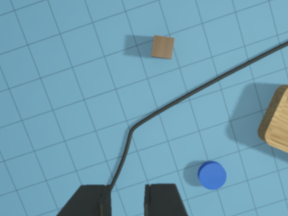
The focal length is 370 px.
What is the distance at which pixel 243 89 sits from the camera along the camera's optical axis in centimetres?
36.2

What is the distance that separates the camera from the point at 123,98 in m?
0.363

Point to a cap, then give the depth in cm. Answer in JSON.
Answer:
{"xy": [211, 175], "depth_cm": 36.0}

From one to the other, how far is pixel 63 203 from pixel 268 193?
213 millimetres

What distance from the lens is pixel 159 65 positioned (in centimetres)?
36.0

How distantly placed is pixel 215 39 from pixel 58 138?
182mm

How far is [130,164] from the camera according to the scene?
37.0 cm

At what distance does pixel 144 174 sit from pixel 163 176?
1.9cm

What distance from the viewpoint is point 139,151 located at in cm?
36.9

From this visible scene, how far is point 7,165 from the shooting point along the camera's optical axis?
371 mm

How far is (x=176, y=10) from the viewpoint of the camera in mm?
354

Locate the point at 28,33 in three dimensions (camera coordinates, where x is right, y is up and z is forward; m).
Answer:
(-0.109, 0.070, 0.357)

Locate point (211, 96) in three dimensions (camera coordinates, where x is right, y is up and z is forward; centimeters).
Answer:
(6.6, 1.1, 36.2)

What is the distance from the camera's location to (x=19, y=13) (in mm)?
355

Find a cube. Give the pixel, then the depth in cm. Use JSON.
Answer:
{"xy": [163, 47], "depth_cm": 33.9}
